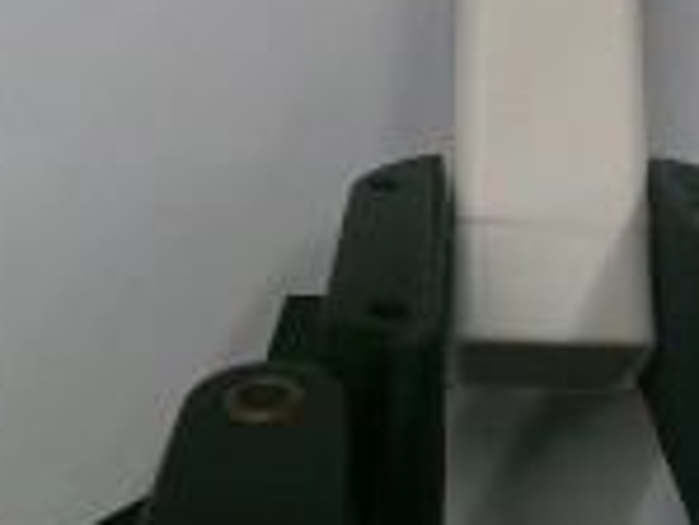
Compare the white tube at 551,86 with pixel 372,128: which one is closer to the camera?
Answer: the white tube at 551,86
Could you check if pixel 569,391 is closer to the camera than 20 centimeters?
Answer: yes
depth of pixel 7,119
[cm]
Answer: 12.6 centimeters
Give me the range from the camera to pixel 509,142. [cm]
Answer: 8.8 centimeters
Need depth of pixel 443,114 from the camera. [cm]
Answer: 12.4 centimeters
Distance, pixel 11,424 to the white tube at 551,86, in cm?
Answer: 6.6 centimeters
